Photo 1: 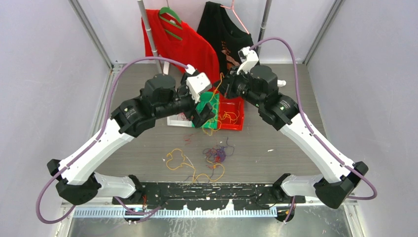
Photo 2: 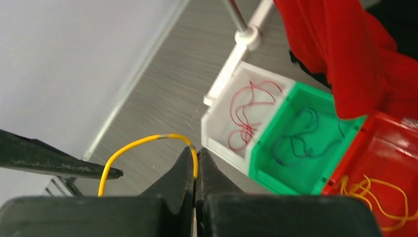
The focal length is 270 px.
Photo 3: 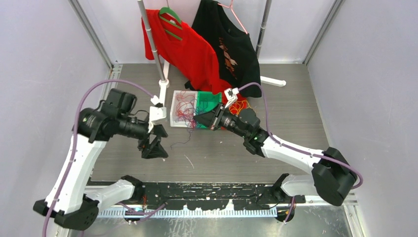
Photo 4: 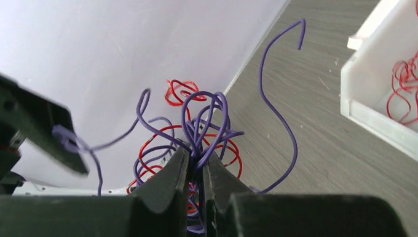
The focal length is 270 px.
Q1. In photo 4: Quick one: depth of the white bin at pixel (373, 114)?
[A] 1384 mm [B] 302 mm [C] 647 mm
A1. [B]

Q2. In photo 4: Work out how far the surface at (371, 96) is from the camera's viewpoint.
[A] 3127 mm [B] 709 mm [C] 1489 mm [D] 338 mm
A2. [D]

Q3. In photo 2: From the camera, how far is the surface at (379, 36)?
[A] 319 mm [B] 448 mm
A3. [B]

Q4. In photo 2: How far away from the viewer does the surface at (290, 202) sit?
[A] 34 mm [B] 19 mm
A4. [A]

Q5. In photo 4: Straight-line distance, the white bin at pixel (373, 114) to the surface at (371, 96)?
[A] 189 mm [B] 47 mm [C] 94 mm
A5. [B]

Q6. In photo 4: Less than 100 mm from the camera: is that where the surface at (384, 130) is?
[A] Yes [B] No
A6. [B]

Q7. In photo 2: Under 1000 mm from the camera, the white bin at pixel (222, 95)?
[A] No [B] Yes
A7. [B]

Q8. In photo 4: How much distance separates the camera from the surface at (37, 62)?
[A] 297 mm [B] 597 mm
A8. [B]

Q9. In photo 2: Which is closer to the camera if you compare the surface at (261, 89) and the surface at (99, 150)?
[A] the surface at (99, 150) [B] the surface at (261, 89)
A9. [B]

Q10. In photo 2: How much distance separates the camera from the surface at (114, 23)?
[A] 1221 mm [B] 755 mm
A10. [B]

